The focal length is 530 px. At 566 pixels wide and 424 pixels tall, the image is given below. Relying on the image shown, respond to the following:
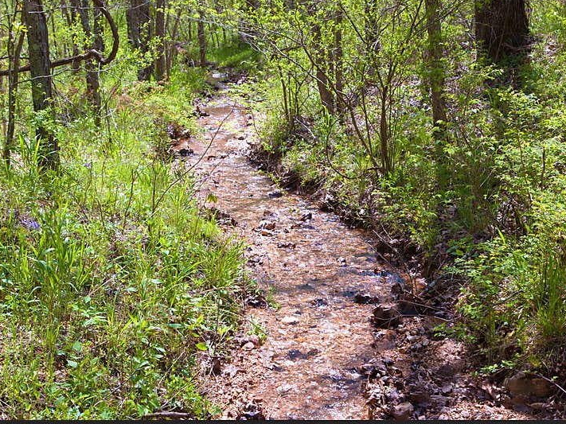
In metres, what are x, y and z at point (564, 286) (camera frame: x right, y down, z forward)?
(1.92, 0.51, 3.73)

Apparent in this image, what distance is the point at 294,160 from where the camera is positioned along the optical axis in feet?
29.8

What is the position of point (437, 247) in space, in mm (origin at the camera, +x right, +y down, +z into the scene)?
(1595, 372, 5602)

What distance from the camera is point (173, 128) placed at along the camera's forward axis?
37.3ft

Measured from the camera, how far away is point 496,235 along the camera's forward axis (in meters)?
5.04

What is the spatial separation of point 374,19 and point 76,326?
522 cm

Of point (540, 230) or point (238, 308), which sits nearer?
point (540, 230)

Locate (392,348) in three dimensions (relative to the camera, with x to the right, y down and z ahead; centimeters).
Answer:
(91, 114, 449)

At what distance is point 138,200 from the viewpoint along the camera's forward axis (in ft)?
18.9

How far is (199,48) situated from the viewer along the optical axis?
22615 millimetres

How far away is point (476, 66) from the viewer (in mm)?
7349

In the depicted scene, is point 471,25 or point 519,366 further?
point 471,25

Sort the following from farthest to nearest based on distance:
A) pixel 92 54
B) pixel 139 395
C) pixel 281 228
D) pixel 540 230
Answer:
pixel 281 228, pixel 92 54, pixel 540 230, pixel 139 395

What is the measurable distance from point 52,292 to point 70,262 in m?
0.28

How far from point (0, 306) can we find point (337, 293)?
3120mm

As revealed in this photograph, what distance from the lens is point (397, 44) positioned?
21.4 feet

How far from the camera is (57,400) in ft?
10.2

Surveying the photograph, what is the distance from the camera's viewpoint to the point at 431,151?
713cm

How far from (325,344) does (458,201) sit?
2.38 metres

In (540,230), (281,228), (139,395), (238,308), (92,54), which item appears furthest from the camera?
(281,228)

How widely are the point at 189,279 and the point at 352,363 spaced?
5.42 ft

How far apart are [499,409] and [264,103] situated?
8771 millimetres

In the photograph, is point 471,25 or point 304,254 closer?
point 304,254
